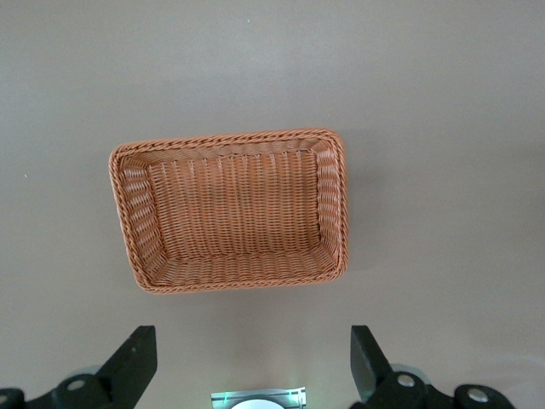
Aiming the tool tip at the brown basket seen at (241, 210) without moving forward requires 1.9 inches left and 0.9 inches up.
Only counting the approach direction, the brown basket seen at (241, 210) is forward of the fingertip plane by 15.5 inches.
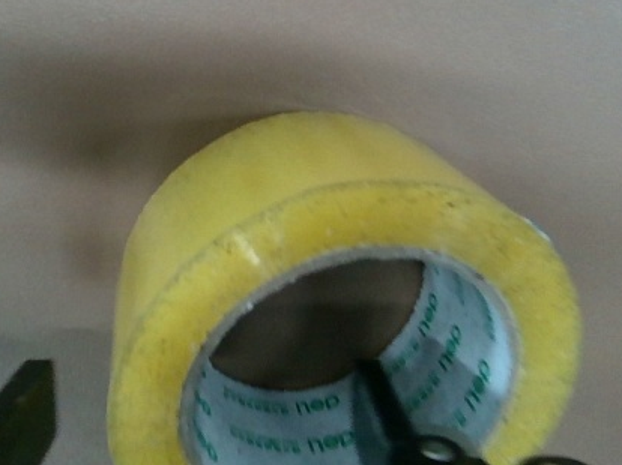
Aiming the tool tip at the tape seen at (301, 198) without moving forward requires 0.9 inches right and 2.3 inches up.
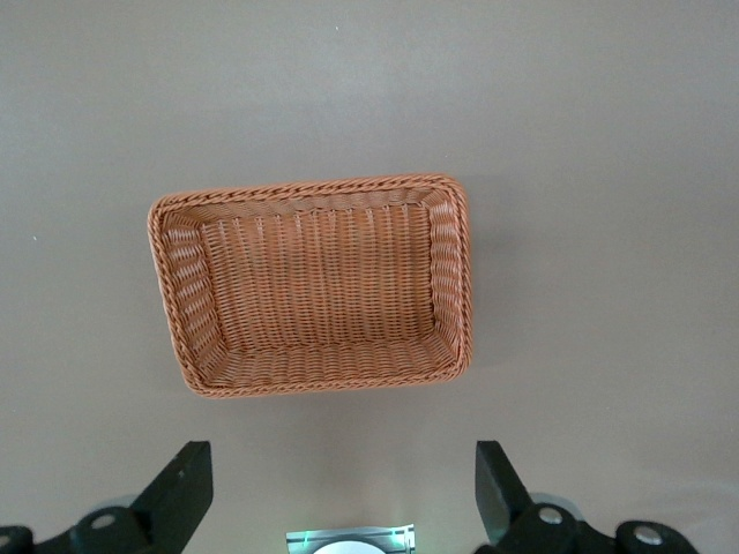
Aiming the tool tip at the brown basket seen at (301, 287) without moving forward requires 3.1 inches left and 0.8 inches up.
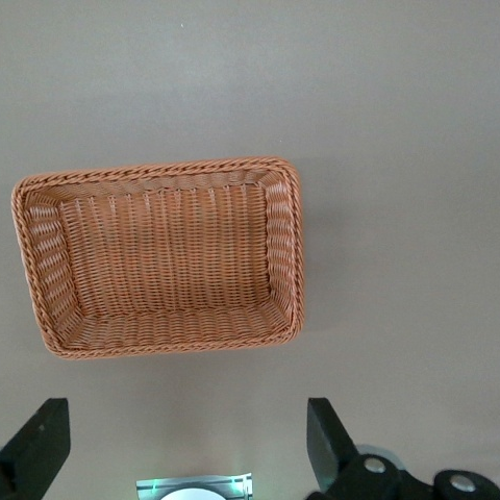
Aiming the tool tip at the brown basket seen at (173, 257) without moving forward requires 1.9 inches left and 0.9 inches up.
